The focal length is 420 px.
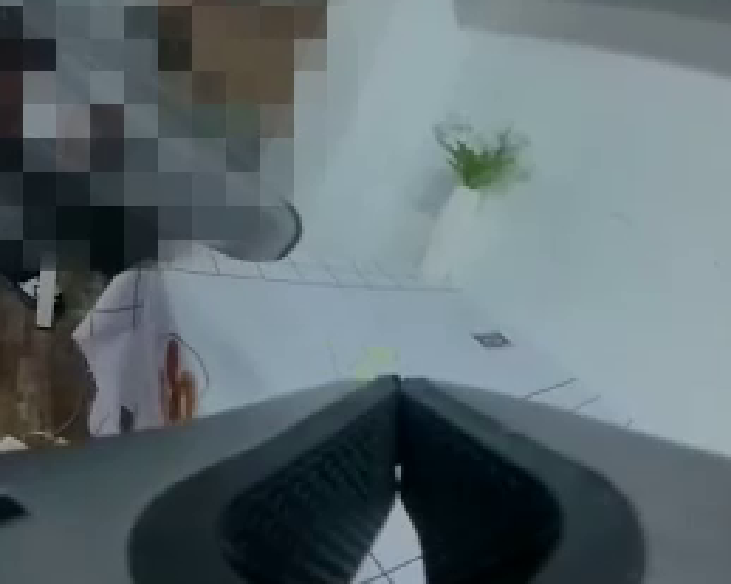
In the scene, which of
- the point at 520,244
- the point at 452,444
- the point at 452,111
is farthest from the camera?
the point at 452,111

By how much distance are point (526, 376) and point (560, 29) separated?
2.125 ft

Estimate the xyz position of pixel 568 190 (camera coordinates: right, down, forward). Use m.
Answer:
(0.361, -0.166, 0.689)

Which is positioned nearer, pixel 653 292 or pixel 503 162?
pixel 653 292

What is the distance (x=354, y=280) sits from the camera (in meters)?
0.722

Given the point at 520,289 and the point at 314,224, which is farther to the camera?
the point at 314,224

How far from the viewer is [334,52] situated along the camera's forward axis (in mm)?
935

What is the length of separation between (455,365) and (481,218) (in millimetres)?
351

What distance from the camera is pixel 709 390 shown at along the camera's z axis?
0.531 meters

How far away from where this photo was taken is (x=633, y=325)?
2.033 feet

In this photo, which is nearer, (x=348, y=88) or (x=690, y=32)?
(x=690, y=32)

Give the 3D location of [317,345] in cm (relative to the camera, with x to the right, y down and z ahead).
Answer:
(-5.8, 6.6, 53.9)

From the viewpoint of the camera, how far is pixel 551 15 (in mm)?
676

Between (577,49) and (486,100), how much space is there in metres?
0.221

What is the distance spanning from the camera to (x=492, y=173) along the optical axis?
2.454 ft

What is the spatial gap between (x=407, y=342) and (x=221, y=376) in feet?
0.906

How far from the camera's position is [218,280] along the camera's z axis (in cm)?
56.7

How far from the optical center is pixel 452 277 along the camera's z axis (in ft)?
2.898

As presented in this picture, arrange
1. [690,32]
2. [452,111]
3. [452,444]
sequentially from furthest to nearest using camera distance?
[452,111] → [690,32] → [452,444]

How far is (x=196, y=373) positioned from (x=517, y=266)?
0.586 m

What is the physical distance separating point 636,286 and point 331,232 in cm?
65.1

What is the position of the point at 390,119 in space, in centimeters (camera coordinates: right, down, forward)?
(5.4, -38.3, 89.8)

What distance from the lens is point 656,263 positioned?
585mm
